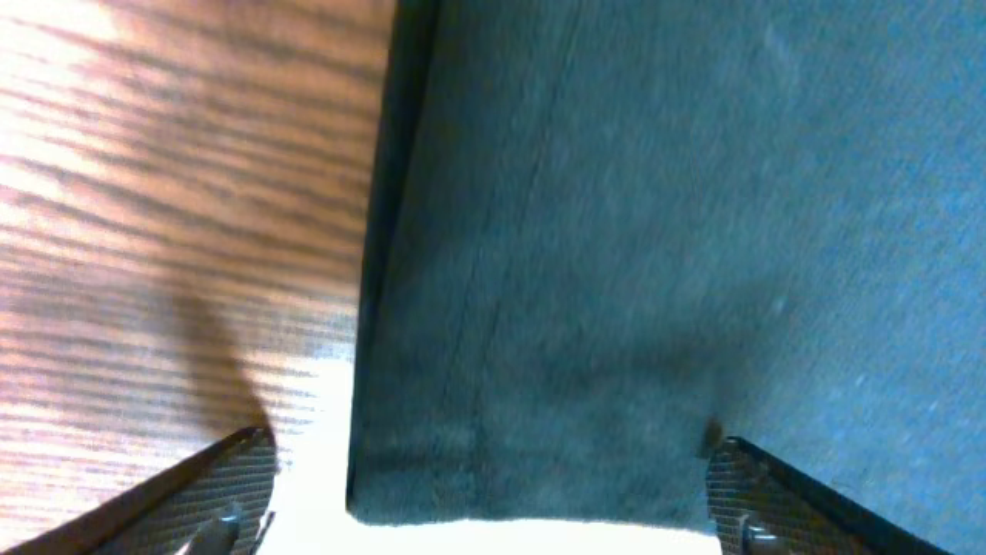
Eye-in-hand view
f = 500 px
How far am I from the dark cloth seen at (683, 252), measured at the fingertips, in centimeters? Roughly is fine. Answer in a sentence.
Answer: The gap between the jaw tips and the dark cloth is about 5 cm.
